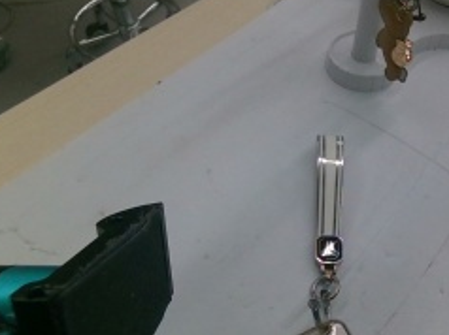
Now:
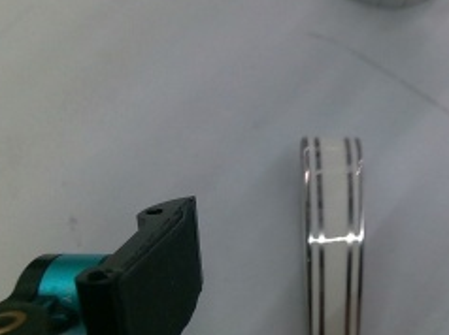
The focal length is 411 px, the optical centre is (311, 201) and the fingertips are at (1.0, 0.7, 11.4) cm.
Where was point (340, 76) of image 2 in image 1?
[337, 119]
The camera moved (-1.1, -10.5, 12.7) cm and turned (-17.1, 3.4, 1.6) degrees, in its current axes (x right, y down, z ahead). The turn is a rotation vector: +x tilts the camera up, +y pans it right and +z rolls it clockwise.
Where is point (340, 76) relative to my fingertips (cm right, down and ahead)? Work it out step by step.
Match in image 1: (337, 119)
Lens distortion: small
Without the rotation = (337, 119) rotated by (17.1, -3.4, -1.6) degrees = (310, -21)
Disparity in y = -21 - 76 = -97 px
Pixels from centre = -21 - 201 = -222 px
Depth = (focal length · move down - pixels from centre · move ahead) / disparity = (411 · (-10.5) - (-222) · 12.7) / (-97) = (-4315.5 - (-2819.4)) / (-97) = -1496.1 / (-97) = 15.4 cm
Right of the camera = (x - centre x) · depth / focal length = (340 - 311) · 15.4 / 411 = 1.1 cm
Down from the camera = (y - centre y) · depth / focal length = (76 - 201) · 15.4 / 411 = -4.7 cm
Offset = (right, down, depth) - fingertips = (1.1, -4.7, 15.4) - (1.0, 0.7, 11.4) = (0.1, -5.4, 4.0) cm
Would closing now pinch that exact spot? no
